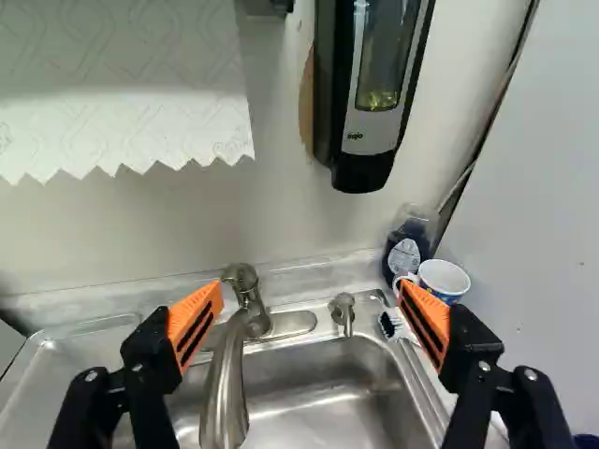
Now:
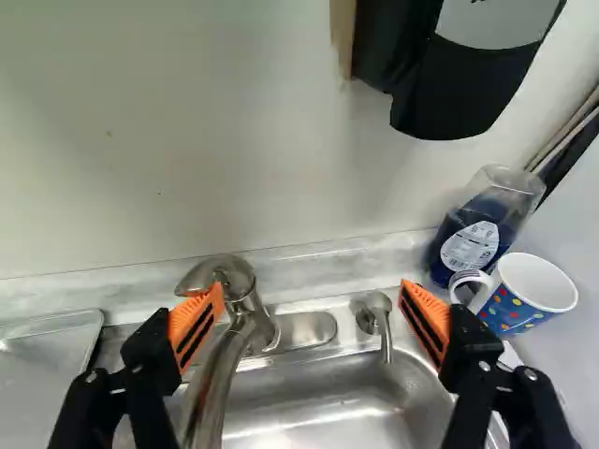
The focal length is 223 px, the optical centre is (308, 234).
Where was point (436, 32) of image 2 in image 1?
[342, 150]
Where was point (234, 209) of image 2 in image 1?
[243, 234]
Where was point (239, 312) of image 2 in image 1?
[246, 301]
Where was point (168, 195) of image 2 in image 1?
[201, 225]
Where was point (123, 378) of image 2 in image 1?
on the gripper
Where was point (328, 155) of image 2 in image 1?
[304, 199]
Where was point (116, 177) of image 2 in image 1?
[170, 214]
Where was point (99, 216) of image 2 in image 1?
[152, 240]
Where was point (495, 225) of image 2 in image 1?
[413, 241]
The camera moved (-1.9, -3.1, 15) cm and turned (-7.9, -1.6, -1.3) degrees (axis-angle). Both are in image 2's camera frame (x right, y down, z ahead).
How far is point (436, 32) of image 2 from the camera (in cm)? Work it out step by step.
Same point in image 1: (342, 150)
Lens distortion: too large to triangulate
Depth: about 12.8 cm
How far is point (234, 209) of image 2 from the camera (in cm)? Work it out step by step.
Same point in image 1: (243, 234)
Lens distortion: small
With the camera's turn undone = (243, 234) rotated by (7.9, 1.6, 1.3) degrees = (249, 202)
Parallax in x = 249 - 234 = 15 px
Pixels from centre = 249 - 308 = -59 px
Depth = (focal length * move right - pixels from centre * move ahead) / parallax = (223 * (-1.9) - (-59) * 15) / 15 = (-423.7 - (-885)) / 15 = 461.3 / 15 = 30.8 cm
